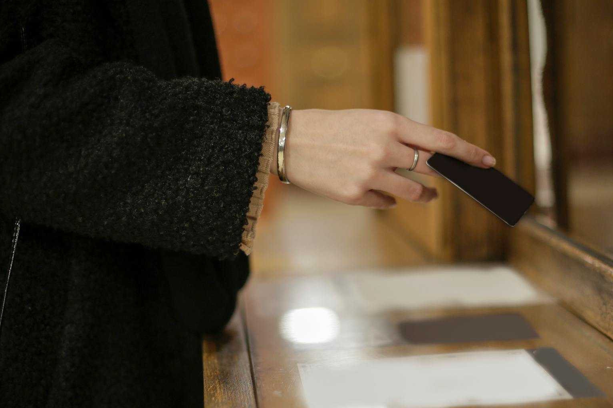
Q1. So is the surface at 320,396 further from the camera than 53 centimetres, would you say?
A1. yes

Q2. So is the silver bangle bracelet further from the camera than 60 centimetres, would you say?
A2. yes

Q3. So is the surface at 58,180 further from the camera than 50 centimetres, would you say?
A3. yes

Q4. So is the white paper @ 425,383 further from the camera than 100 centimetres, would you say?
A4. no

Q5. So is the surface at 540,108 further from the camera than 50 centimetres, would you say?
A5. yes

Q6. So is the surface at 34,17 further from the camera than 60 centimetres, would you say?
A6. yes

